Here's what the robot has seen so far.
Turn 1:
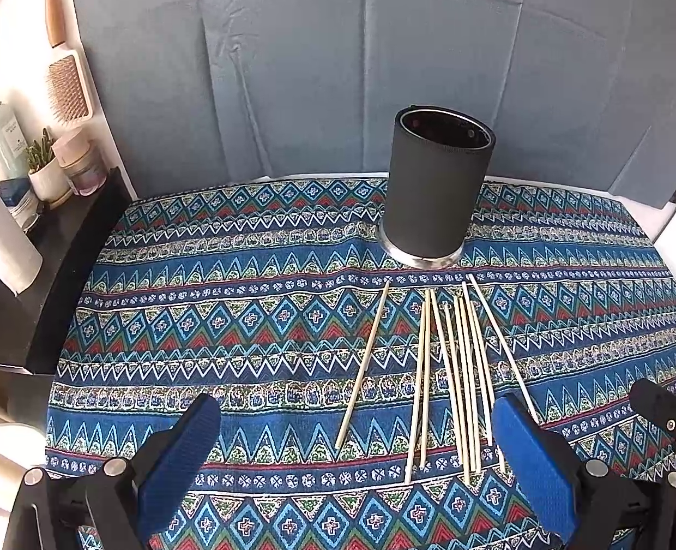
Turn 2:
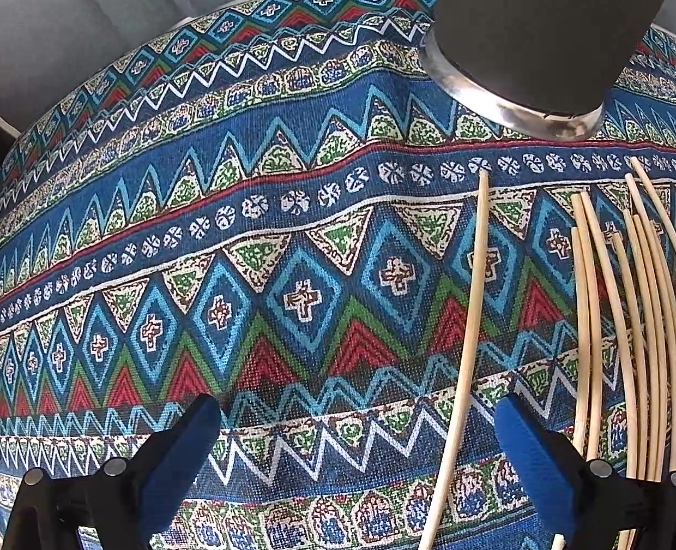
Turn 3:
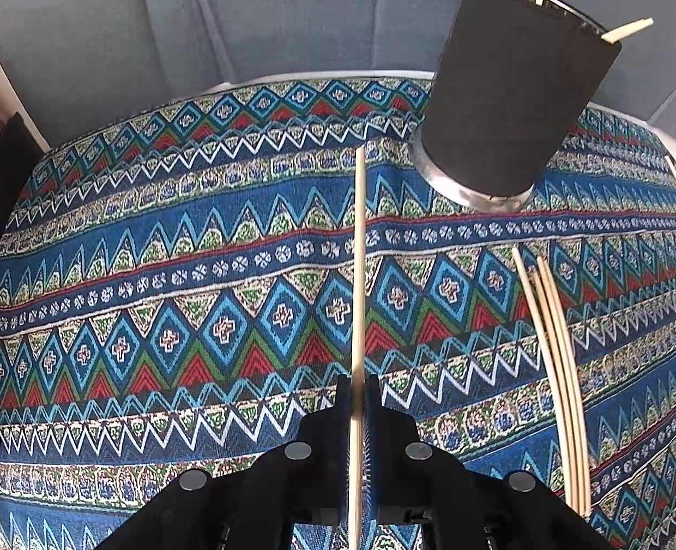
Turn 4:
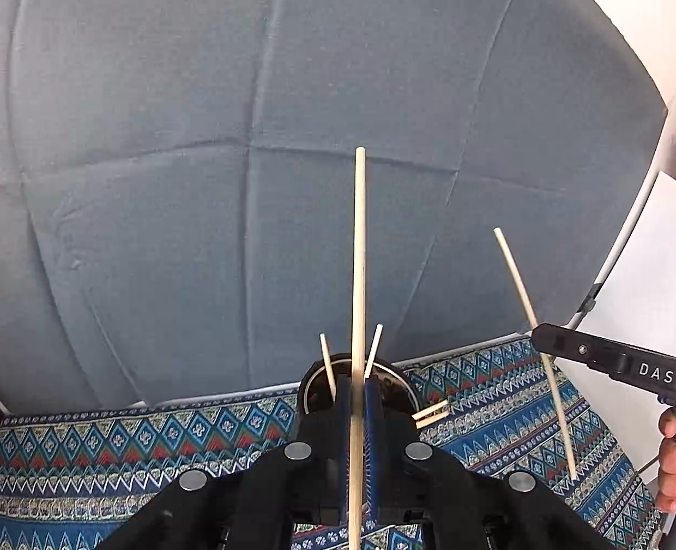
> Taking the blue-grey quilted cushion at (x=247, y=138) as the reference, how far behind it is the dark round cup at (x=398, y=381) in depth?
Something like 2.7in.
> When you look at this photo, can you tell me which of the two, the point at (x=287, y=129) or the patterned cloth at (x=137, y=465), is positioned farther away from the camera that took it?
The patterned cloth at (x=137, y=465) is further away.
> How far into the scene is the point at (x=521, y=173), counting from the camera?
Maybe 13.5in.
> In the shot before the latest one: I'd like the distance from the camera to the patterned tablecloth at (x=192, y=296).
It's about 8.0in away.
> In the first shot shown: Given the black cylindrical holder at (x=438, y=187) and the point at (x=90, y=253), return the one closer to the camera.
Closer: the black cylindrical holder at (x=438, y=187)
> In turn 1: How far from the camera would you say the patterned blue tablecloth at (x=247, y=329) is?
Roughly 13.6in.
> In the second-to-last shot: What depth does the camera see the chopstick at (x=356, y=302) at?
That's 5.4in.
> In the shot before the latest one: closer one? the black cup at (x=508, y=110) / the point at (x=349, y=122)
Going with the black cup at (x=508, y=110).
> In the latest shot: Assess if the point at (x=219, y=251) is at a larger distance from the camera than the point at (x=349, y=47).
yep
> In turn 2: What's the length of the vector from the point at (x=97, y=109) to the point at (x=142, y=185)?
Looks like 4.8in.
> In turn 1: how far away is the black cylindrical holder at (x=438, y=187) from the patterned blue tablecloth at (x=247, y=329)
Just about 9.7in.
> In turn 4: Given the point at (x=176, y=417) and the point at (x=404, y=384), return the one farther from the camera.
The point at (x=176, y=417), I'd say.
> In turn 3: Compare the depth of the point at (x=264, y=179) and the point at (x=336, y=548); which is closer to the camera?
The point at (x=336, y=548) is closer.
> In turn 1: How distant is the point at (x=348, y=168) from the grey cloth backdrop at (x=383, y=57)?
It comes to 7.6in.
